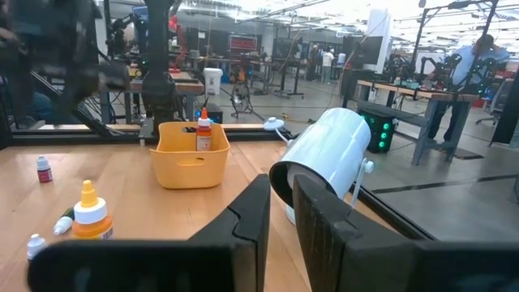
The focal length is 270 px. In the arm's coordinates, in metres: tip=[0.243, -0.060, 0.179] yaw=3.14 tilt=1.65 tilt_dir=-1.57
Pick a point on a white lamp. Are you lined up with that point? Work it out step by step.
White lamp: pixel (323, 156)
Going straight down, the gripper lands: below the image
Offset right in the image: about 0.078 m
Offset up in the image: about 0.228 m
Image right, in the arm's axes = (cos(yaw), sin(yaw)) = (cos(3.14), sin(3.14)) = (-1.000, 0.002)
Image up, in the arm's axes = (-sin(yaw), cos(yaw)) = (-0.002, -1.000)
Move = offset right * image right + offset up * image up = 0.078 * (-1.000, 0.002) + 0.228 * (-0.002, -1.000) = (-0.078, -0.228) m
Target = tip + move = (0.243, -0.060) + (-0.078, -0.228) = (0.165, -0.288) m
Distance to move = sqrt((-0.078)^2 + (-0.228)^2) = 0.241 m
Lined up (within 0.02 m)? 0.241 >= 0.02, so no
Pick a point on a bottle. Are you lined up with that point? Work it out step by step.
Bottle: pixel (92, 219)
Going straight down, the gripper lands: below the image
Offset right in the image: about -0.161 m
Offset up in the image: about 0.118 m
Image right, in the arm's axes = (cos(yaw), sin(yaw)) = (cos(3.14), sin(3.14)) = (-1.000, 0.002)
Image up, in the arm's axes = (-sin(yaw), cos(yaw)) = (-0.002, -1.000)
Move = offset right * image right + offset up * image up = -0.161 * (-1.000, 0.002) + 0.118 * (-0.002, -1.000) = (0.161, -0.118) m
Target = tip + move = (0.243, -0.060) + (0.161, -0.118) = (0.404, -0.178) m
Distance to move = sqrt(0.161^2 + (-0.118)^2) = 0.200 m
Lined up (within 0.02 m)? 0.200 >= 0.02, so no
